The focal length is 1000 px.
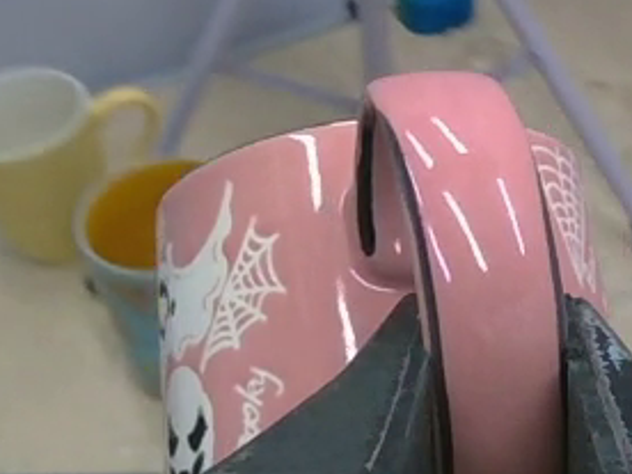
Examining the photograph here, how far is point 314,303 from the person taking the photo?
0.515 ft

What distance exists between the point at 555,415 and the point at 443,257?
2.3 cm

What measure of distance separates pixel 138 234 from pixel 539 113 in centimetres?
31.5

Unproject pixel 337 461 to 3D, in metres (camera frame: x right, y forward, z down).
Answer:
(0.002, 0.086, 0.019)

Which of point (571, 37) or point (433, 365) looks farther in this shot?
point (571, 37)

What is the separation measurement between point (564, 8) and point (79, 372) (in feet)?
1.583

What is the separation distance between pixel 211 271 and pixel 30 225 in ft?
1.630

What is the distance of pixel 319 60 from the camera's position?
2.622 feet

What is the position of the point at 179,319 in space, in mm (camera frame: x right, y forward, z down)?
(-21, 167, 13)

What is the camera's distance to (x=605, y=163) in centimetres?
59.5

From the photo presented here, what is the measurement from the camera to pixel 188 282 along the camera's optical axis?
16.9cm

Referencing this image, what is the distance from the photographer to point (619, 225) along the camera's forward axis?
2.101 ft

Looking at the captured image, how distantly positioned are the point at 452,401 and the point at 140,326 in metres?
0.433

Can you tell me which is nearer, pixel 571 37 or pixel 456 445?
pixel 456 445

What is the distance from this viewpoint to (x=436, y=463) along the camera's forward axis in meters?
0.111

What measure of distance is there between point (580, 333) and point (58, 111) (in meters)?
0.561

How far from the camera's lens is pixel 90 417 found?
1.925ft

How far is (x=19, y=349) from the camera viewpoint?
0.627 m

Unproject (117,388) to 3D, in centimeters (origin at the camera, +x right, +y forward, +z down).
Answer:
(-10.9, 59.9, 8.5)

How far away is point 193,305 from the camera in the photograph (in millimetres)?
166
